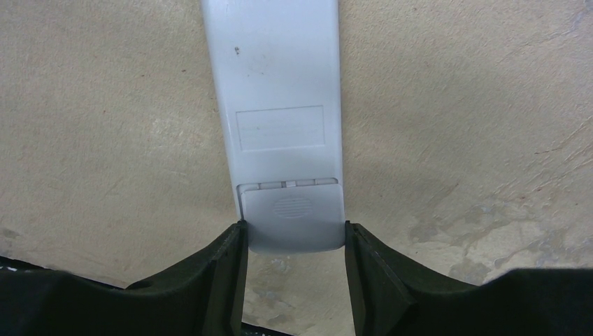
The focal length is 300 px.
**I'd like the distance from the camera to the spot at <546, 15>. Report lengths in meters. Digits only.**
0.135

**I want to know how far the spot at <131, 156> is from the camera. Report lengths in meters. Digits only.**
0.157

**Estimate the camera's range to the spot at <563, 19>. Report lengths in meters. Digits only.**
0.135

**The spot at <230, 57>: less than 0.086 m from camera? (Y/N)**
N

